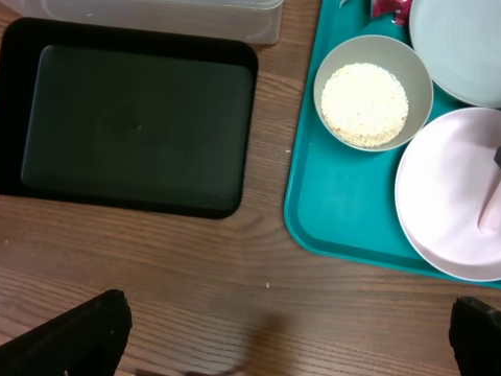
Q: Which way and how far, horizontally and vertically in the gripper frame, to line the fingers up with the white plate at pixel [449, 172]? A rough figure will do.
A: right 18 cm and down 8 cm
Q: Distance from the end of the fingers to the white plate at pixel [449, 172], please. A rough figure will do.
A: about 34 cm
